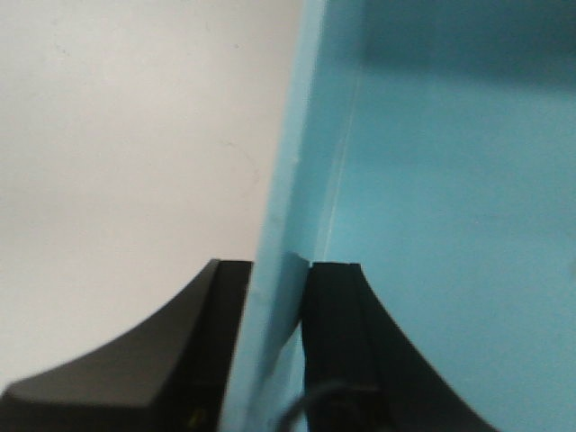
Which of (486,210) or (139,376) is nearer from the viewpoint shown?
(139,376)

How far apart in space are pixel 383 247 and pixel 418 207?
0.023 metres

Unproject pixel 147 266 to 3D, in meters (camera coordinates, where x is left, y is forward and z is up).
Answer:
(0.088, 0.299, -0.048)

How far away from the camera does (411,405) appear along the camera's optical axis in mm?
65

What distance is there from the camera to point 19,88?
32.8 centimetres

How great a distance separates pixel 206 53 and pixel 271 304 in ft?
0.762

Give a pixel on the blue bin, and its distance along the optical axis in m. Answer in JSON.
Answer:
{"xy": [450, 180], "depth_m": 0.193}

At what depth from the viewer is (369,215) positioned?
0.660 ft

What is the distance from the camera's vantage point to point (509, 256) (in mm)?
188

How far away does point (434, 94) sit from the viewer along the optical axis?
0.197 metres

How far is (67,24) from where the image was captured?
301 millimetres

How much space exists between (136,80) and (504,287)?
23.6 cm

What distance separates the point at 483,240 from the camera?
18.9 centimetres

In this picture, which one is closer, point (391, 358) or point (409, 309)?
point (391, 358)

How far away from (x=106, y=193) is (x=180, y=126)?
75mm

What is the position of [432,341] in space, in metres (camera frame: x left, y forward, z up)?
(-0.067, 0.193, -0.063)

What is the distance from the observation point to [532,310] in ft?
0.610
